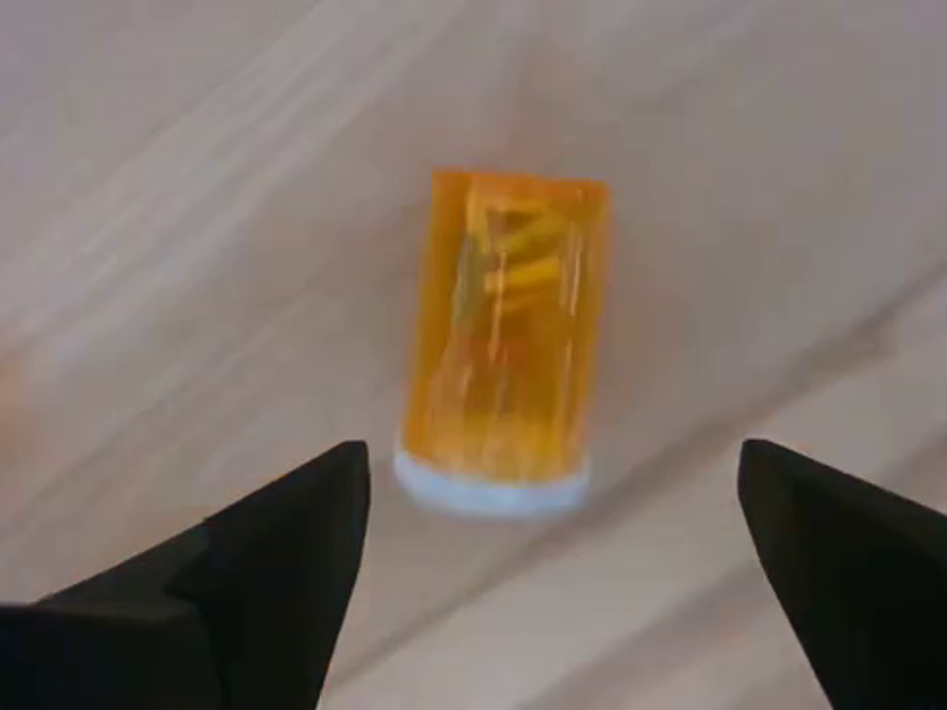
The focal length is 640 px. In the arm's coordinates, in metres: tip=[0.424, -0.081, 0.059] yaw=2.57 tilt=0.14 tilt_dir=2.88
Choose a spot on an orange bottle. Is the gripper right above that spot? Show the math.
Orange bottle: pixel (492, 440)
Spot straight below the gripper: (531, 414)
Gap right in the image ≈ -0.008 m
Gap up in the image ≈ -0.004 m
Image right, in the arm's axes = (cos(yaw), sin(yaw)) = (cos(2.57), sin(2.57)) = (-0.841, 0.541)
Image up, in the arm's axes = (-sin(yaw), cos(yaw)) = (-0.541, -0.841)
Move = gap right · image right + gap up · image up = -0.008 · (-0.841, 0.541) + (-0.004) · (-0.541, -0.841) = (0.009, -0.001) m
Goal = tip + move = (0.424, -0.081) + (0.009, -0.001) = (0.433, -0.082) m
Distance to move = √(0.009² + (-0.001)²) = 0.009 m
Lined up (within 0.02 m)? 0.009 < 0.02, so yes
